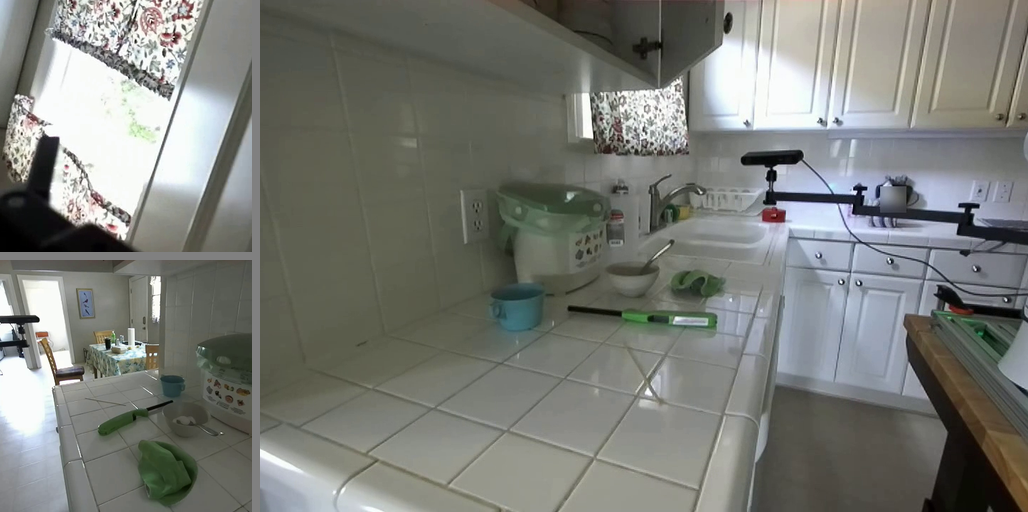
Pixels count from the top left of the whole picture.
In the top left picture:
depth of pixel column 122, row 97 It's about 3.9 ft away.
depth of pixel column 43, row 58 It's about 5.1 ft away.
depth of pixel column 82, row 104 It's about 4.3 ft away.
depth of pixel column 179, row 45 It's about 3.3 ft away.
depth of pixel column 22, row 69 It's about 5.9 ft away.
